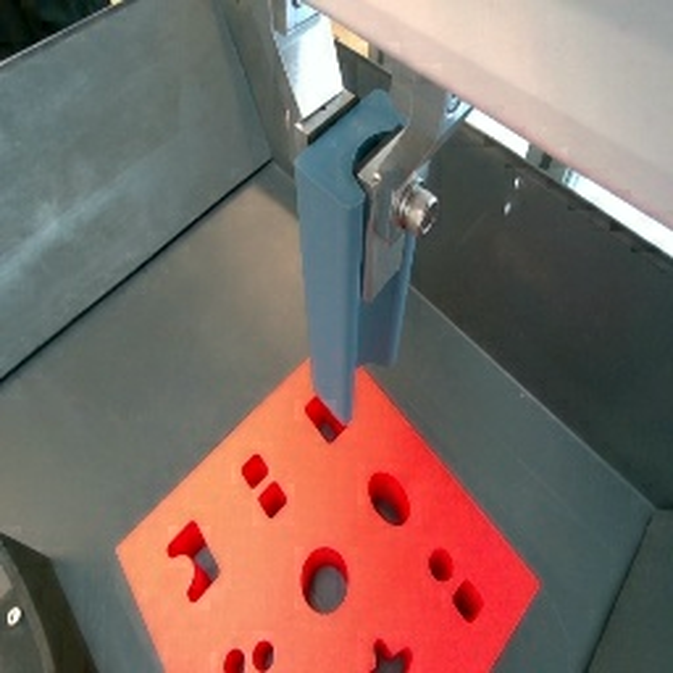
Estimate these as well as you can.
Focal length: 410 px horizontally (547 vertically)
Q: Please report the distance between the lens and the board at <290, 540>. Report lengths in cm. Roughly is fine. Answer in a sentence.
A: The board at <290, 540> has a depth from the camera of 32 centimetres.
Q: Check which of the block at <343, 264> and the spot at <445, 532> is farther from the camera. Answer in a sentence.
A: Between the block at <343, 264> and the spot at <445, 532>, the object deeper in the scene is the spot at <445, 532>.
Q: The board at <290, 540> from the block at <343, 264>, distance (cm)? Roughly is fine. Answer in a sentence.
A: The Euclidean distance from the board at <290, 540> to the block at <343, 264> measures 24 centimetres.
